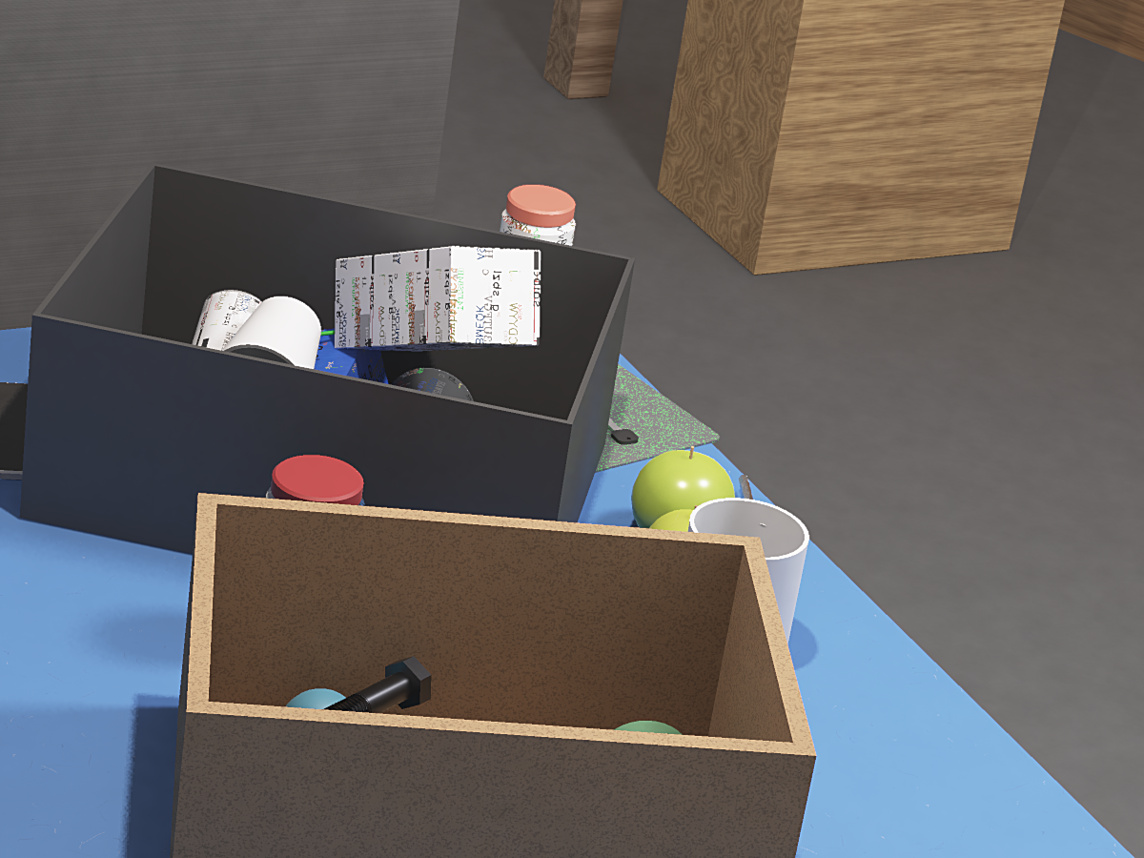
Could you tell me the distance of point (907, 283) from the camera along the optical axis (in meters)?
4.592

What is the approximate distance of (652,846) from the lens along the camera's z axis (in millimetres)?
1899

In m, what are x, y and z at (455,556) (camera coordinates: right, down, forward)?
(-0.078, 0.085, 2.077)

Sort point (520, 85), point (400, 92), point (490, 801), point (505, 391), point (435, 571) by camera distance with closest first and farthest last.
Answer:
point (490, 801) < point (435, 571) < point (505, 391) < point (400, 92) < point (520, 85)

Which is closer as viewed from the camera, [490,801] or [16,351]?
[490,801]

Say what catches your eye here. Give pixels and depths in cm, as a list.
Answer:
- key (622, 434): 256.2 cm

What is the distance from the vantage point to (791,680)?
194.9cm

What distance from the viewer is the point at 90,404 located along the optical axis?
7.435 feet

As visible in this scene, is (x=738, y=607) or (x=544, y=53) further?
(x=544, y=53)

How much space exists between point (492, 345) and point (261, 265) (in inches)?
11.76

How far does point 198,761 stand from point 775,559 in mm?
532

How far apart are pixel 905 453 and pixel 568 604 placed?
205.8 centimetres

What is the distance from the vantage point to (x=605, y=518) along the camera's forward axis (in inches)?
96.28

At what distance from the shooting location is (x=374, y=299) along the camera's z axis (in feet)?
7.805

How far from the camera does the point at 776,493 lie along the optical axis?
3964 millimetres

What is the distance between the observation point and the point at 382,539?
81.36 inches

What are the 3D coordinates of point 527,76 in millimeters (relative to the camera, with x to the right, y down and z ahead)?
(-73, -581, 5112)

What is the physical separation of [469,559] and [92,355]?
1.163 ft
